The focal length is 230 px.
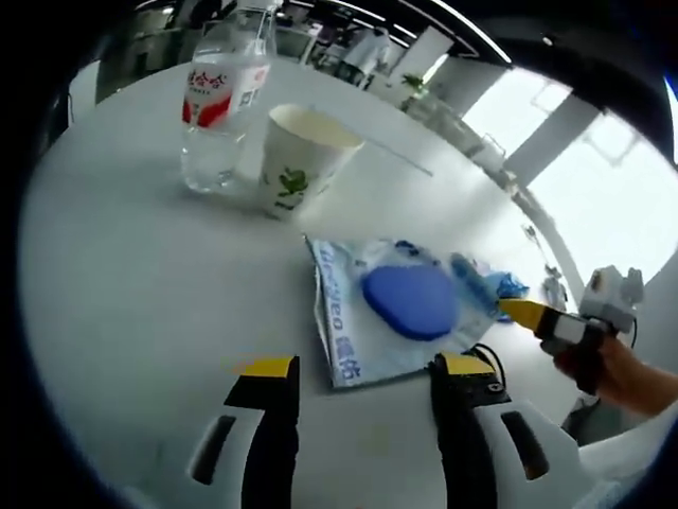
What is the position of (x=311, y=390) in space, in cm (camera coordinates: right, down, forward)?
(-3.0, 8.0, 12.1)

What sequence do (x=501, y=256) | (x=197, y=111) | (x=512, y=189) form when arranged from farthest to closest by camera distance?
(x=512, y=189) → (x=501, y=256) → (x=197, y=111)

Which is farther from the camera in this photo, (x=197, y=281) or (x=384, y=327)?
(x=384, y=327)

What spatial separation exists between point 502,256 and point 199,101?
21.58 inches

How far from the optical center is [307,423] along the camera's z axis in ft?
0.351

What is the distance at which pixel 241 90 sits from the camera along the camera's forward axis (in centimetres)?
9.7

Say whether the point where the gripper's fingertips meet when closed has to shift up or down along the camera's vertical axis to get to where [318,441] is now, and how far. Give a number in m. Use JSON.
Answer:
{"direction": "down", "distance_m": 0.058}

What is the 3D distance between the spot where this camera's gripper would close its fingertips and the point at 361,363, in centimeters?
2.4

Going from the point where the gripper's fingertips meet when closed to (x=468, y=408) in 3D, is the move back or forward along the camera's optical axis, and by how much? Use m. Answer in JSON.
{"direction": "back", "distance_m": 0.062}

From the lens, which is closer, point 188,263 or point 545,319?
point 188,263

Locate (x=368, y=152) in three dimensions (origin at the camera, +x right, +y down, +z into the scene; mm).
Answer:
(13, -186, 351)

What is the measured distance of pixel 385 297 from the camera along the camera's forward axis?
17.5 centimetres

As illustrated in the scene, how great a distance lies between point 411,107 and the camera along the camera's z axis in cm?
240.8

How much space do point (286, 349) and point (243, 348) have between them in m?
0.028

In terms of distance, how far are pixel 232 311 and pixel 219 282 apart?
22 mm

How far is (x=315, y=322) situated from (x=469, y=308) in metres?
0.167

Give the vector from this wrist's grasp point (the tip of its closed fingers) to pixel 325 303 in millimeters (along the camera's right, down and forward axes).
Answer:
(-19, -24, 14)

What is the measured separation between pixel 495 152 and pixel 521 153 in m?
0.856

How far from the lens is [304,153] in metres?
0.128

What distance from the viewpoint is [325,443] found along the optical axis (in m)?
0.103

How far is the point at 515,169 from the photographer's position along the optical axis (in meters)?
2.236

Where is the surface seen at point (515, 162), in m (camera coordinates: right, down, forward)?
(2.037, -1.303, 2.235)

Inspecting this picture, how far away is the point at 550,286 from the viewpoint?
1.841 ft

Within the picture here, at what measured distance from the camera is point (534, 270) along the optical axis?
0.568 meters

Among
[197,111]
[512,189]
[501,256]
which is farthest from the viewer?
[512,189]

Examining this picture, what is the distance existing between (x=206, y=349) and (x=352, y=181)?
9.48 inches

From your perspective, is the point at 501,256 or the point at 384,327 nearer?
the point at 384,327
